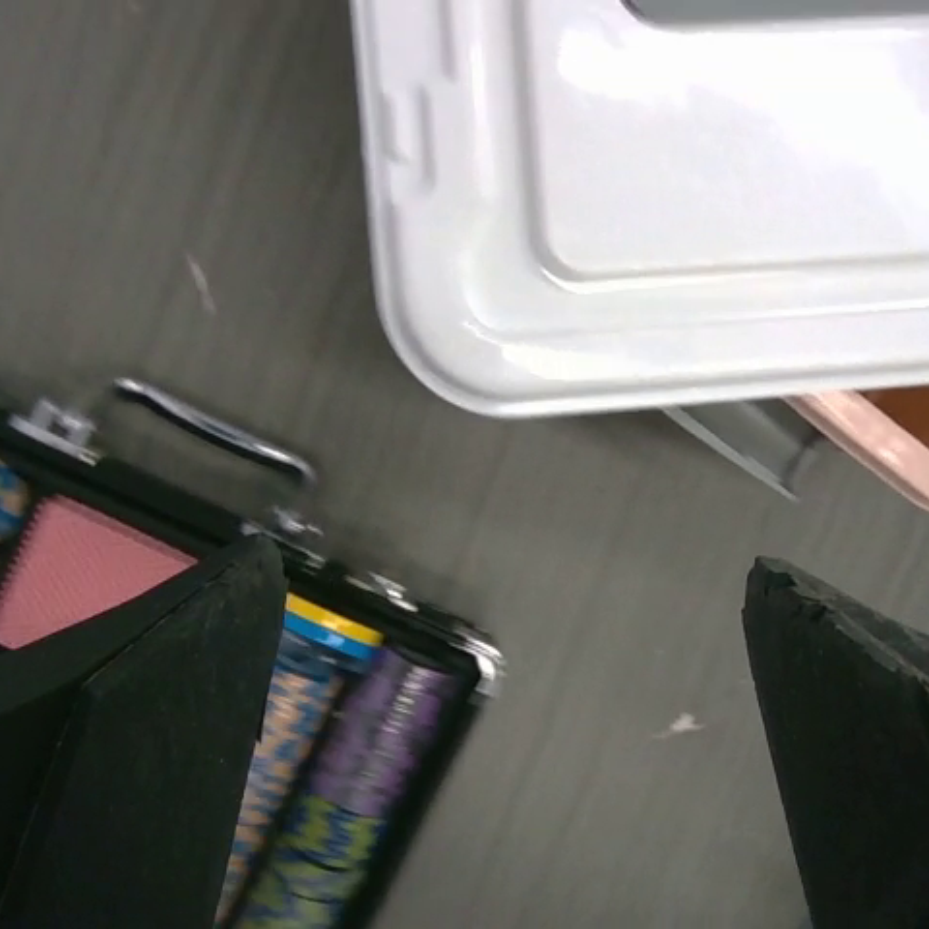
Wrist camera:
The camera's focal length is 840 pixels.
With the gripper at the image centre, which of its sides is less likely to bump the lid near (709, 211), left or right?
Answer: left
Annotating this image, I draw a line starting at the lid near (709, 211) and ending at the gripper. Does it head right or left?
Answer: left
